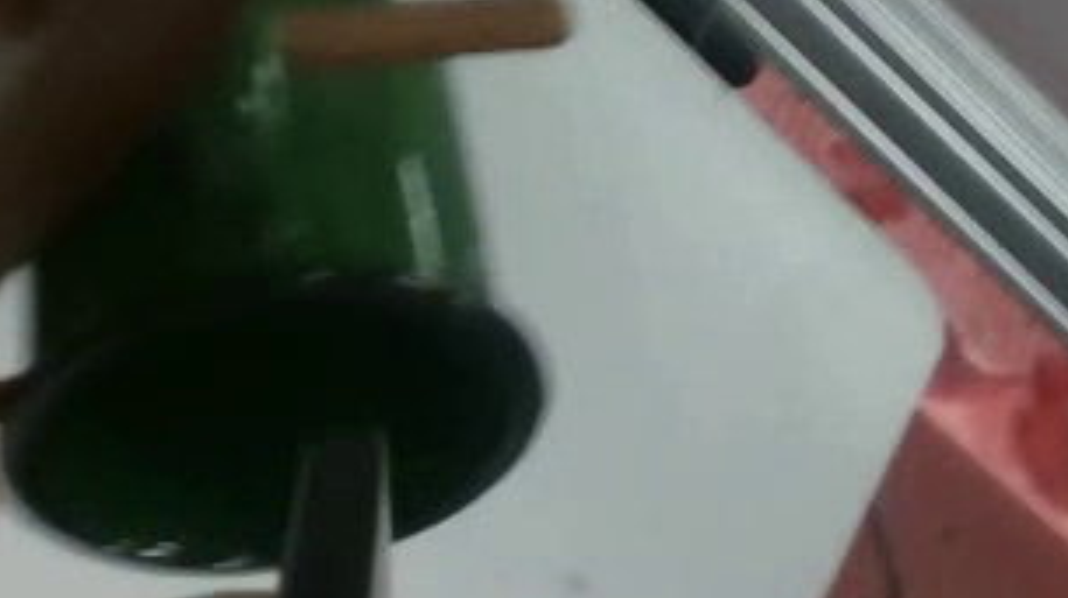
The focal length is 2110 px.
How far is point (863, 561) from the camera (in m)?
1.296
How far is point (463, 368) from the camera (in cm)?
36.9
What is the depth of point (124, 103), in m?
0.318
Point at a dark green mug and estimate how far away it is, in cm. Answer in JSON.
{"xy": [264, 292], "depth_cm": 32.3}
